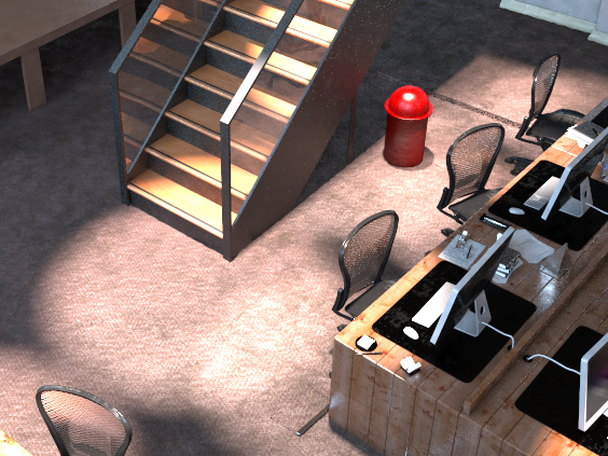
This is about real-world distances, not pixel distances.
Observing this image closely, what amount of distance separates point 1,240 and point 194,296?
172 cm

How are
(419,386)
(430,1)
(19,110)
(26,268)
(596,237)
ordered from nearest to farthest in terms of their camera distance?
1. (419,386)
2. (596,237)
3. (26,268)
4. (19,110)
5. (430,1)

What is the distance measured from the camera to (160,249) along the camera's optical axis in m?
7.55

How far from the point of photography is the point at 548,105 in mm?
9427

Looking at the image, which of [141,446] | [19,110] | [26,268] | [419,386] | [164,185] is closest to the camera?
[419,386]

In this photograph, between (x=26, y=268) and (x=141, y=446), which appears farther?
(x=26, y=268)

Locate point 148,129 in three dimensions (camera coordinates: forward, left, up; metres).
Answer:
(7.83, 1.29, 0.81)

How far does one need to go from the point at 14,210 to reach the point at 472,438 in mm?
4313

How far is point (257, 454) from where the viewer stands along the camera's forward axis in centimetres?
606

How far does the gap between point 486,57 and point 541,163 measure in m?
3.08

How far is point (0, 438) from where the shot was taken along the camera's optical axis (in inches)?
203

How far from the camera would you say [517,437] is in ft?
17.5

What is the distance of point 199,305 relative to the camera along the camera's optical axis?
7.07 metres

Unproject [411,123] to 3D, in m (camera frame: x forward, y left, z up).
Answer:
(8.24, -0.91, 0.90)

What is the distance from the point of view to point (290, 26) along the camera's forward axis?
270 inches

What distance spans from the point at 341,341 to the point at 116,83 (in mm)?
2803

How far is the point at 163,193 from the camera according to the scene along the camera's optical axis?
306 inches

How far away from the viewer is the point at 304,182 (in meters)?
7.98

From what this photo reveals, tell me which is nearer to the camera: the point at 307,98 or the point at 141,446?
the point at 141,446

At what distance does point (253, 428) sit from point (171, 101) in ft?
9.82

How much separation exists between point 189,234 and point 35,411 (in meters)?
2.03

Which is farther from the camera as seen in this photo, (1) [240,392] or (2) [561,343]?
(1) [240,392]

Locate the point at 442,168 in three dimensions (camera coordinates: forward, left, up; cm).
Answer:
(854, -121, 53)
